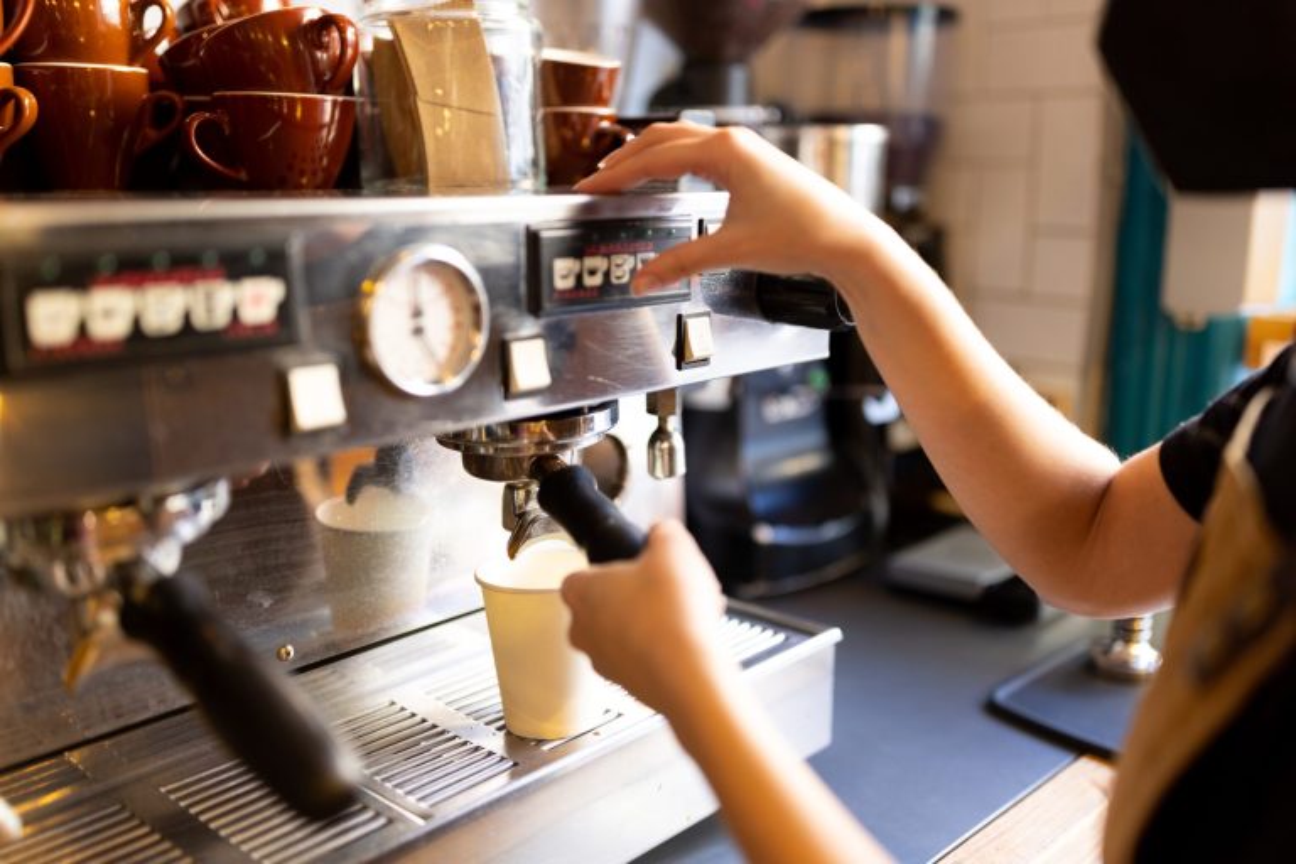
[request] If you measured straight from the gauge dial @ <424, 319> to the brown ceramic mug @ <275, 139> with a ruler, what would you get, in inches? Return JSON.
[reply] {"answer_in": 6.2}
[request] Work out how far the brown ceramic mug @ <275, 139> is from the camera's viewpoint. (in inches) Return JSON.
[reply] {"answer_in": 35.9}
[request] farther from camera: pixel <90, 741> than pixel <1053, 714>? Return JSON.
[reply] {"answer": false}
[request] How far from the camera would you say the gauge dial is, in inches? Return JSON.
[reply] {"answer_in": 32.6}
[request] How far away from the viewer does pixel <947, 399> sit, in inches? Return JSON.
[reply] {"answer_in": 39.7}
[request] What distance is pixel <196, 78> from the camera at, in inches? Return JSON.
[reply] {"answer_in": 36.7}
